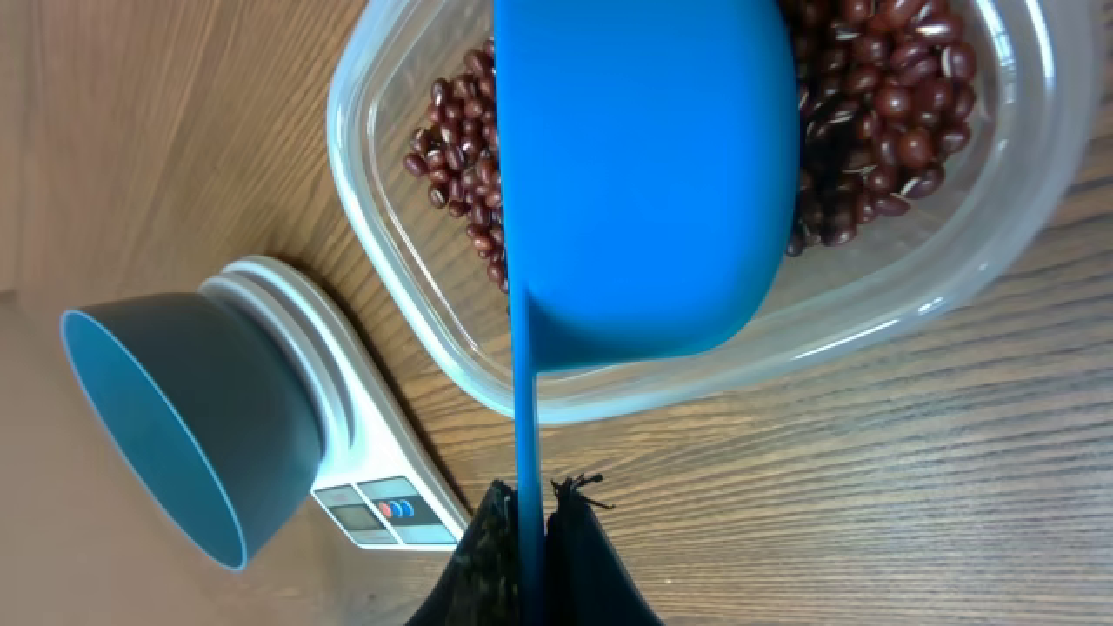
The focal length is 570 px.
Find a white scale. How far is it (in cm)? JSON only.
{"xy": [385, 494], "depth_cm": 35.4}
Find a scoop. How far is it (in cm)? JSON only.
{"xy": [651, 119], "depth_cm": 9.3}
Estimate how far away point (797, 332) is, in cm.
10.9
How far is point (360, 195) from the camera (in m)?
0.164
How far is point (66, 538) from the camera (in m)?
0.856
